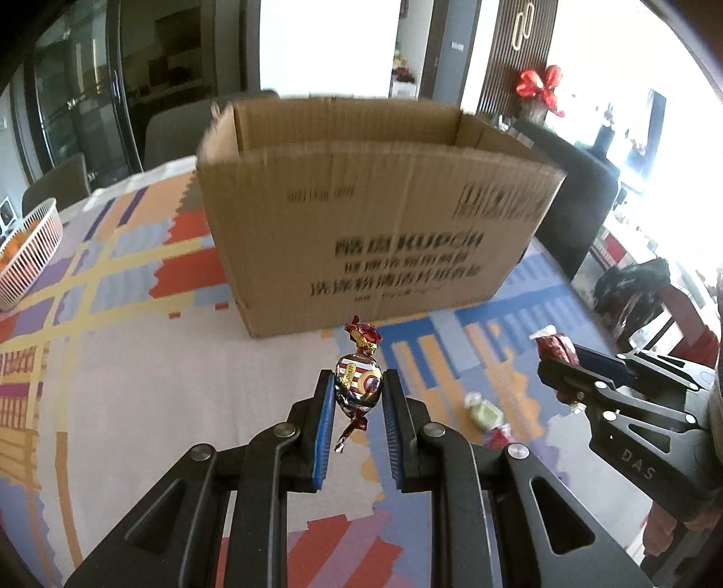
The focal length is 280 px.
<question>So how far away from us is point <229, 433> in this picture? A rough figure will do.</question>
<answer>Roughly 17 centimeters.</answer>
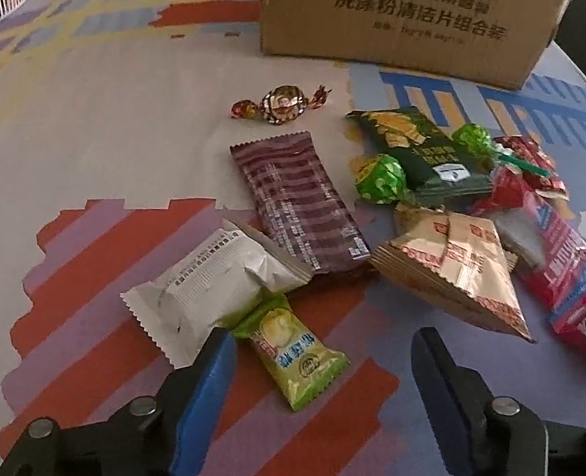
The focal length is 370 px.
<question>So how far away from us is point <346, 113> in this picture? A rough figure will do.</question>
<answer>Roughly 23 centimeters.</answer>
